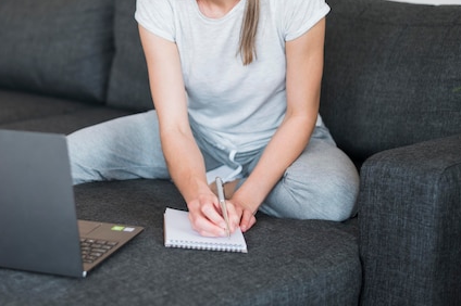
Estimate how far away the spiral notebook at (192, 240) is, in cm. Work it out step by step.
Edge pixels: (163, 227), (243, 234)
Physical size ≈ 14.7 cm
Size in pixels = √((243 − 163)² + (234 − 227)²) = 80 px
Focal length ≈ 860 px
Distance = focal length × physical size ÷ size in pixels = 860 × 14.7 ÷ 80 = 158.0 cm
